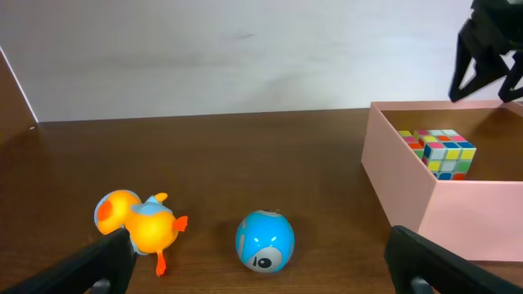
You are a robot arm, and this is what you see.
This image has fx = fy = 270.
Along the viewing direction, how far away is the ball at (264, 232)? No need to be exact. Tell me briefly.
Its depth is about 0.24 m.
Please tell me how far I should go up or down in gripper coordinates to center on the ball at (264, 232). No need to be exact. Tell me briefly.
Go 0.11 m down.
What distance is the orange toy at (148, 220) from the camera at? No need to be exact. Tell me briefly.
Around 0.27 m.
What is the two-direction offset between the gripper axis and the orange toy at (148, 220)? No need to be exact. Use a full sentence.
Move the gripper 0.12 m to the left and 0.11 m down.
